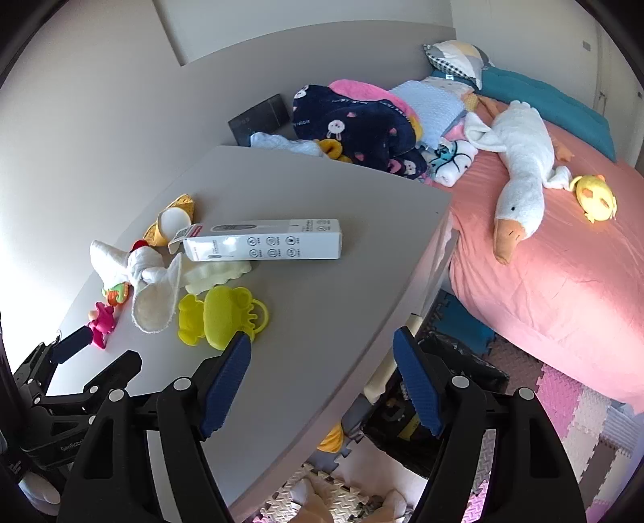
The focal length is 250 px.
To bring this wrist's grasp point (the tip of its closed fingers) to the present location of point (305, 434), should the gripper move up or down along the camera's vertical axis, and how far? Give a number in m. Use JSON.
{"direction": "down", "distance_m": 0.085}

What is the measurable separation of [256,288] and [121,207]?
0.391 m

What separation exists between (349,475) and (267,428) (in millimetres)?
780

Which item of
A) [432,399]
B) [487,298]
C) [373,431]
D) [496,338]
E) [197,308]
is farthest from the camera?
[496,338]

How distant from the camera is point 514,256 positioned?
50.7cm

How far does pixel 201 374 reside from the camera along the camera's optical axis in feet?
0.267

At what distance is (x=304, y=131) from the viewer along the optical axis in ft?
1.727

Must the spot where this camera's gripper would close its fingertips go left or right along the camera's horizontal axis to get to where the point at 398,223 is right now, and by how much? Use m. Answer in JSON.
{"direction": "right", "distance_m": 0.075}

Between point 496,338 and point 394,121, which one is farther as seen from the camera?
point 496,338

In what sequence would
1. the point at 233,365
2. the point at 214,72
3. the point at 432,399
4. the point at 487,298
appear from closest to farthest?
the point at 432,399 < the point at 233,365 < the point at 214,72 < the point at 487,298

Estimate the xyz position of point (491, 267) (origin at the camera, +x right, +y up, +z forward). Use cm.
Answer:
(47.3, 0.8, 57.2)

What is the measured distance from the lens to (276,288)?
22.4 centimetres

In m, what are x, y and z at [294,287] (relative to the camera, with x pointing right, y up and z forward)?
(-0.025, -0.015, 0.221)

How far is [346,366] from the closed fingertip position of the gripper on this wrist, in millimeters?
58

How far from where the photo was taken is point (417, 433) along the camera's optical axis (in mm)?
640

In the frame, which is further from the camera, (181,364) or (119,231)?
(119,231)

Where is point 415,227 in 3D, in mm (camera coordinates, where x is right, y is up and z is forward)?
(92, 42, 228)

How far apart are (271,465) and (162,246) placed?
315 millimetres

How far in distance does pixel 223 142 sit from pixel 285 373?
0.525 meters

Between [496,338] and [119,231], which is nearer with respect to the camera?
[119,231]

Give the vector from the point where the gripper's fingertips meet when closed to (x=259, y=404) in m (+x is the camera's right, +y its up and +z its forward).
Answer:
(-0.049, -0.068, 0.038)

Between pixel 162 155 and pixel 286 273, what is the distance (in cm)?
40.9

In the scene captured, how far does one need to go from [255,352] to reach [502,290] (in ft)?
2.344

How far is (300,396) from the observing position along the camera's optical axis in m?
0.166

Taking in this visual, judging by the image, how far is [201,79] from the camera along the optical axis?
35.9 cm

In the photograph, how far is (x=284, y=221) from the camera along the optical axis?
0.219 metres

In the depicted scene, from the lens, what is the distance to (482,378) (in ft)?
1.970
